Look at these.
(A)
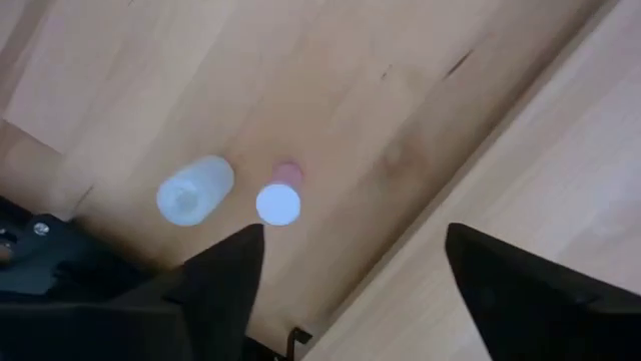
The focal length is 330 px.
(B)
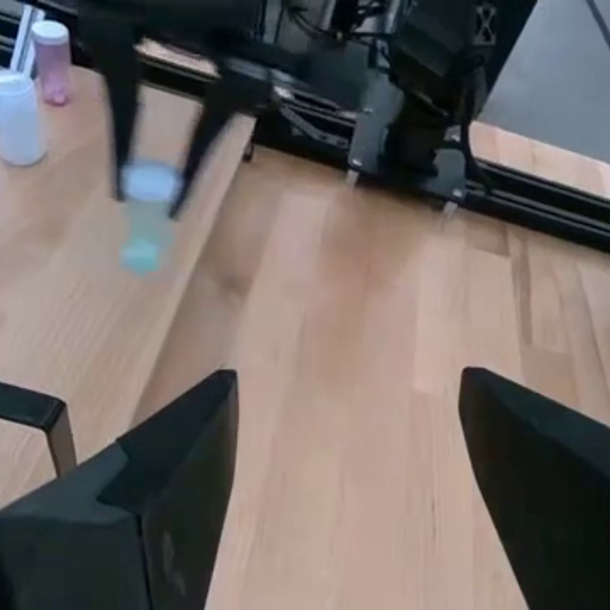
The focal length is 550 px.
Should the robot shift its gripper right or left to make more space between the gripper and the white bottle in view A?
right
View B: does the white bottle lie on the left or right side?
left
